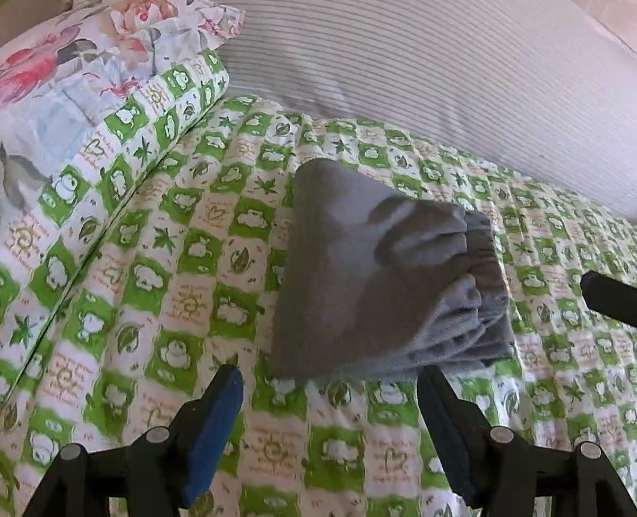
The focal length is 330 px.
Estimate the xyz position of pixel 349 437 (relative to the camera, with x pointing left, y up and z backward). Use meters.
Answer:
(-0.020, -0.116, -0.189)

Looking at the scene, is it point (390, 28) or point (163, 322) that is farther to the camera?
point (390, 28)

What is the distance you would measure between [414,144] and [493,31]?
9.37 inches

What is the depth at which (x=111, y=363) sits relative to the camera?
184mm

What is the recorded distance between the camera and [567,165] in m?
0.478

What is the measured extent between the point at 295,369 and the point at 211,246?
13.3 cm

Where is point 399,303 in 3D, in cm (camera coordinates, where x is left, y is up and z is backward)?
(-5.4, -3.0, -21.3)

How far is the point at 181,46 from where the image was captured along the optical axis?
0.854 ft

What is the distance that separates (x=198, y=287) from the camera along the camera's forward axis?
0.241 m

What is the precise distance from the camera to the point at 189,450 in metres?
0.066

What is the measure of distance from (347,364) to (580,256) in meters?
0.374

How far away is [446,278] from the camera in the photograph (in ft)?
0.733

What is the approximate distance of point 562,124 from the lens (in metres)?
0.430

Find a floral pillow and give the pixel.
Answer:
(15, 128)

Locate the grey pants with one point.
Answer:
(387,276)

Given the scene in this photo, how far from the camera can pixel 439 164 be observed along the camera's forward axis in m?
0.391

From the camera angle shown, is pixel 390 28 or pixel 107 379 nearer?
pixel 107 379

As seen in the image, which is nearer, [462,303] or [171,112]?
[462,303]

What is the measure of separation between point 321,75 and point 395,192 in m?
0.283
